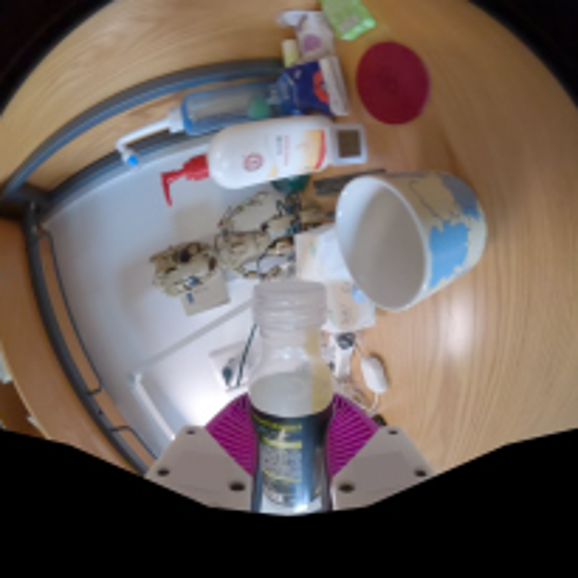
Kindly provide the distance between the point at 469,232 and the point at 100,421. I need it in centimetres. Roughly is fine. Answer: Just about 48 centimetres.
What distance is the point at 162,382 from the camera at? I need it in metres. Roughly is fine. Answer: Looks like 0.37 metres.
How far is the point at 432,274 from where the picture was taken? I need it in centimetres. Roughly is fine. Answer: Around 9 centimetres.
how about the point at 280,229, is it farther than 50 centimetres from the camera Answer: no
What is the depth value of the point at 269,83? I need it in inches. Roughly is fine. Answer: The camera is 8 inches from the point at 269,83.
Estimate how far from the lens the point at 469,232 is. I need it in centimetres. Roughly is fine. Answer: About 9 centimetres.
